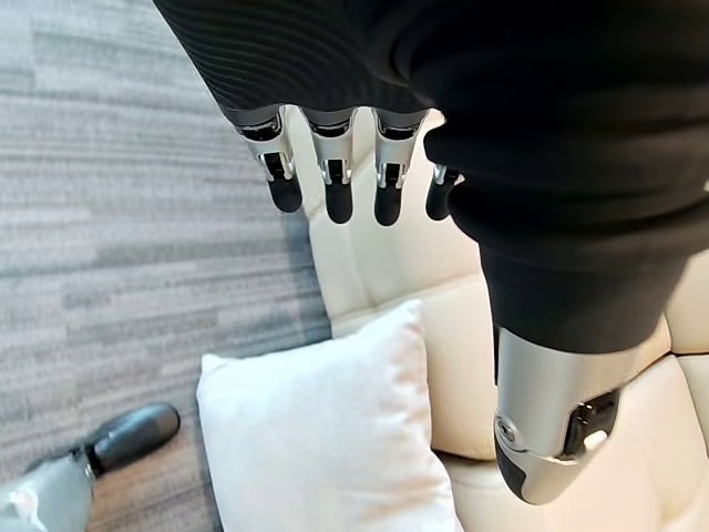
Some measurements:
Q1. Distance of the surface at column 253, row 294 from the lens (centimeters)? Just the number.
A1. 65.2

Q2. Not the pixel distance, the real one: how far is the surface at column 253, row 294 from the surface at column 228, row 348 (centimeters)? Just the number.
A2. 10.8

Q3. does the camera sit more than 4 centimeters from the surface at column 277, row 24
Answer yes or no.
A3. yes

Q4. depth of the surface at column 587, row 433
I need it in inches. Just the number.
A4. 2.7

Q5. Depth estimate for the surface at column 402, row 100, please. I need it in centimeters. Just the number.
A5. 8.7

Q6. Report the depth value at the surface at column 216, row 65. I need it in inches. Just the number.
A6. 3.1

